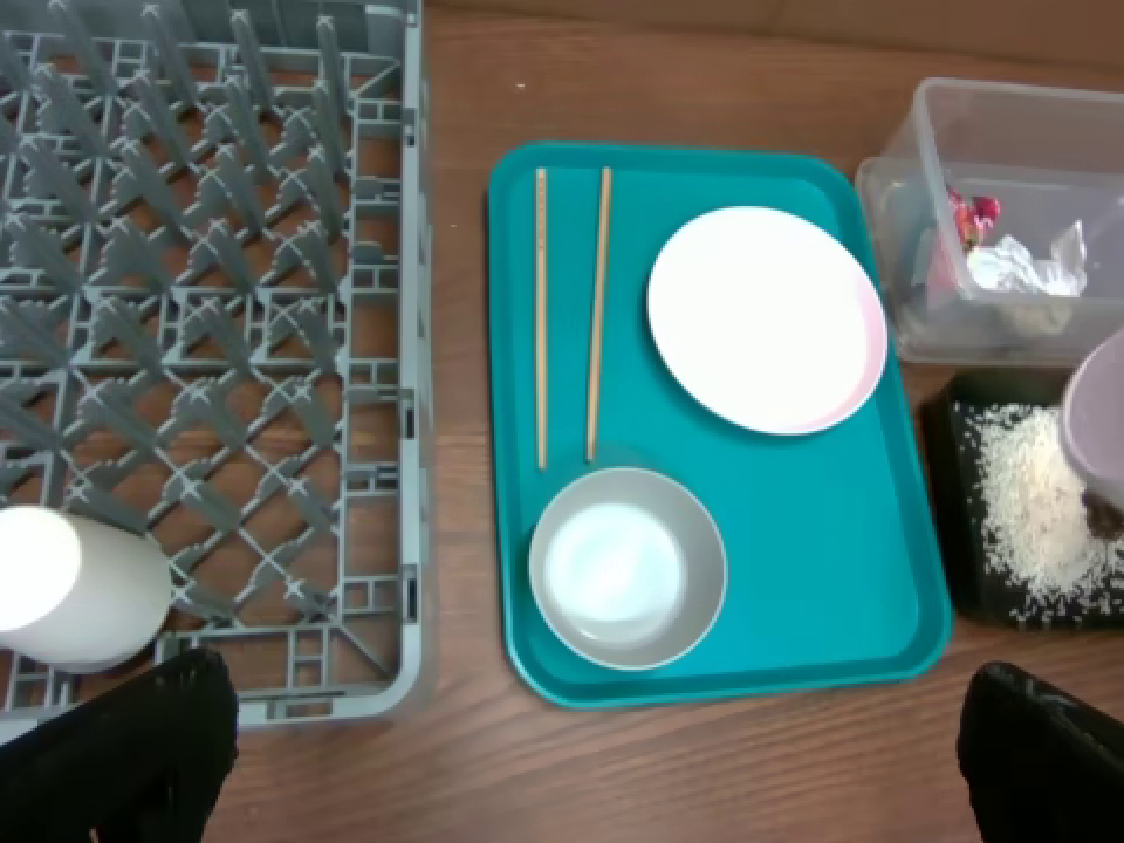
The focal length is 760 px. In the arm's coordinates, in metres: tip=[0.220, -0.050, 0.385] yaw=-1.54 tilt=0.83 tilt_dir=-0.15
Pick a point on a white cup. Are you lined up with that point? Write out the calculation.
White cup: at (55, 584)
Where the gripper would land if lowered straight down: (468, 704)
Offset right in the image ≈ -0.188 m
Offset up in the image ≈ 0.047 m
Image right, in the arm's axes = (cos(yaw), sin(yaw)) = (cos(-1.54), sin(-1.54)) = (0.031, -1.000)
Image up, in the arm's axes = (-sin(yaw), cos(yaw)) = (1.000, 0.031)
Move = offset right * image right + offset up * image up = -0.188 * (0.031, -1.000) + 0.047 * (1.000, 0.031) = (0.041, 0.189) m
Goal = tip + move = (0.220, -0.050) + (0.041, 0.189) = (0.261, 0.139) m
Distance to move = sqrt(0.041^2 + 0.189^2) = 0.193 m
Lined up (within 0.02 m)? 0.193 >= 0.02, so no
